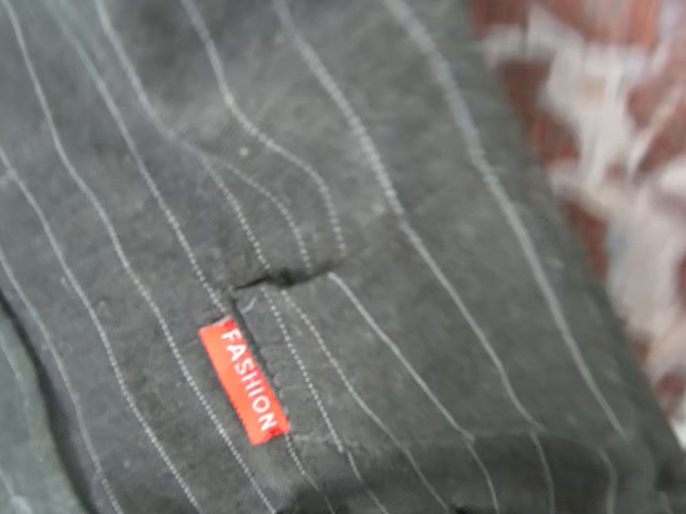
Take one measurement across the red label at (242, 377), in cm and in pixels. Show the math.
Physical size ~ 2.8 cm
Opposite edges: (215, 323), (273, 438)
Size in pixels = sqrt((273 - 215)**2 + (438 - 323)**2) = 129 px
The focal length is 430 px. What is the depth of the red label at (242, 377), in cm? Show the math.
Distance from the camera = focal length * physical size / size in pixels = 430 * 2.8 / 129 = 9.3 cm
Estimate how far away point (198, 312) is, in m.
0.10
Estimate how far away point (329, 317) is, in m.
0.09
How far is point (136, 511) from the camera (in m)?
0.11
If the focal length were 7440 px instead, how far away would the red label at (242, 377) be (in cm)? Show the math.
Distance from the camera = focal length * physical size / size in pixels = 7440 * 2.8 / 129 = 161.5 cm
